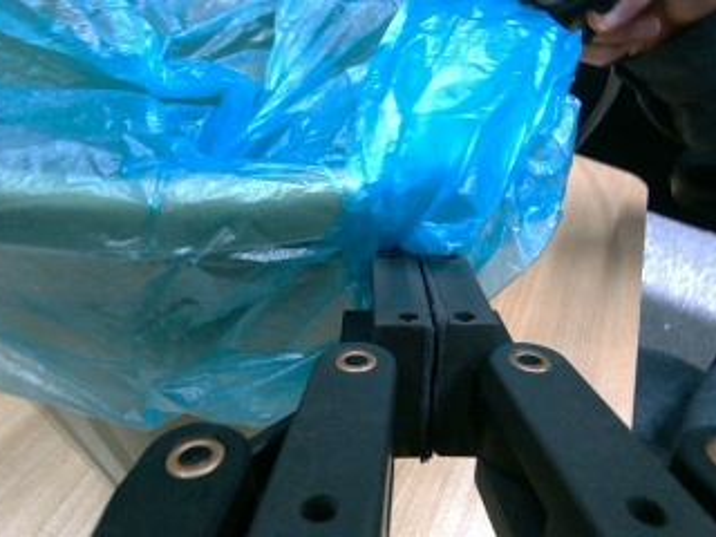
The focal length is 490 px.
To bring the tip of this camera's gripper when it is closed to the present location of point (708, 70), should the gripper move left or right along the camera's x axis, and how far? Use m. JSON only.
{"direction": "right", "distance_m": 0.196}

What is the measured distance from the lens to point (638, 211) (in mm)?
462

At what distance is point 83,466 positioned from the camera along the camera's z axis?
236mm

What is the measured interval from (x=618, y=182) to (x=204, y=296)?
0.50 metres

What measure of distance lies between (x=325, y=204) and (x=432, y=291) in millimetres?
27

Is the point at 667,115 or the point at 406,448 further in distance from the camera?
the point at 667,115

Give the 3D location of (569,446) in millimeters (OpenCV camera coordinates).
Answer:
(24, 21, 55)

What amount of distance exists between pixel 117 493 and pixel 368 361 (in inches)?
1.43

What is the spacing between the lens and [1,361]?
0.14 meters

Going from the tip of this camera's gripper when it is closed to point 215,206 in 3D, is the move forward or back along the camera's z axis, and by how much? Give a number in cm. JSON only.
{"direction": "back", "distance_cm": 2.0}

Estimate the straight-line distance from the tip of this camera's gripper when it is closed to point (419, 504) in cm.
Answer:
17.0

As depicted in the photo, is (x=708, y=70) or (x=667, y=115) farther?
(x=667, y=115)

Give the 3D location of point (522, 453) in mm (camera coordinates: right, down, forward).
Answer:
(21, 24, 61)

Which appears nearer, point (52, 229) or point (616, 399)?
point (52, 229)

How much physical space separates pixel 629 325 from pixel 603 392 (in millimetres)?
73

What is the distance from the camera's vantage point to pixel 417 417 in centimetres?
8.2

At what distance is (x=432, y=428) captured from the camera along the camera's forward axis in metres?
0.08

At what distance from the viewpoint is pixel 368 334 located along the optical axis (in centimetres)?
8.8

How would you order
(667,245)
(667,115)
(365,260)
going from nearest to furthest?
1. (365,260)
2. (667,115)
3. (667,245)

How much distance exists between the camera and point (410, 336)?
79 millimetres

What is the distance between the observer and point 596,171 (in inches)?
19.90

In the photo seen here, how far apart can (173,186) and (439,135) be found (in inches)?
2.12

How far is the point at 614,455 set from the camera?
0.05m

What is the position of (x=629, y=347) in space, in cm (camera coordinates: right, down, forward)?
(19.0, 5.5, 33.3)

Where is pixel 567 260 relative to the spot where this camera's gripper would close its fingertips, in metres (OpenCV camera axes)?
(0.159, -0.014, 0.280)

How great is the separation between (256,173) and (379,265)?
0.03 metres

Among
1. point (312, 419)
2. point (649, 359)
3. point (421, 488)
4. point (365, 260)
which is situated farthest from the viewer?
point (649, 359)
